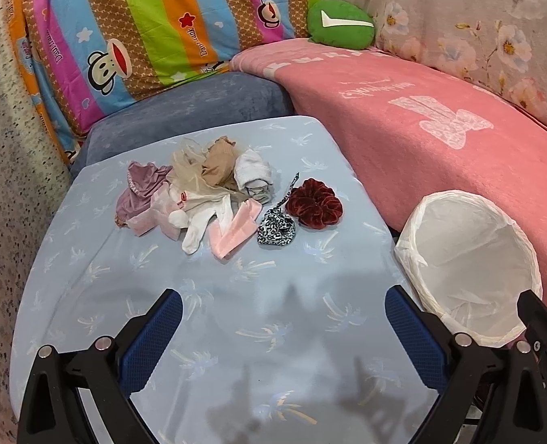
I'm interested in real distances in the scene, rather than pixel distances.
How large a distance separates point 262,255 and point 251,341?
0.356 feet

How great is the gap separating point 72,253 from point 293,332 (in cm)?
40.3

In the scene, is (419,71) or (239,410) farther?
(419,71)

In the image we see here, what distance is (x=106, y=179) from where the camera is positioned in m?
0.480

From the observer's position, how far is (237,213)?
0.333m

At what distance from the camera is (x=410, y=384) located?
0.180 metres

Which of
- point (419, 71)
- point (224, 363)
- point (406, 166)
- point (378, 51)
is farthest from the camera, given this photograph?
point (378, 51)

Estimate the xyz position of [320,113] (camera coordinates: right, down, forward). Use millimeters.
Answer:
(127, -299, 630)

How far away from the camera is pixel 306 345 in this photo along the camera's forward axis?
0.228 m

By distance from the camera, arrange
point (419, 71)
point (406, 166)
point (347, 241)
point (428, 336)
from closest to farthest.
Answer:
point (428, 336) → point (347, 241) → point (406, 166) → point (419, 71)

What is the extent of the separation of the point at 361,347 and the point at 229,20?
1161mm

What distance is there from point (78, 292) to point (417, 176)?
0.631 metres

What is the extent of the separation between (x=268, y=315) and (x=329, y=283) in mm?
77

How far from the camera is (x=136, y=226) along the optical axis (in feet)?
1.093

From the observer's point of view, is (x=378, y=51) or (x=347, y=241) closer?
(x=347, y=241)

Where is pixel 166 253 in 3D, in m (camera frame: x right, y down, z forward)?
(-0.149, 0.044, 0.322)

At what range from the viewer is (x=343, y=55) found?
2.720 feet

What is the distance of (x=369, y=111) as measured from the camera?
18.78 inches

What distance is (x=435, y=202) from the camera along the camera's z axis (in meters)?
0.322

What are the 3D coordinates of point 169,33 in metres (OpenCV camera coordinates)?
(-0.417, -0.727, 0.693)

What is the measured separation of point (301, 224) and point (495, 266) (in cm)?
36.4

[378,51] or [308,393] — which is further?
[378,51]

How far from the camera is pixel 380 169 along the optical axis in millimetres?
511
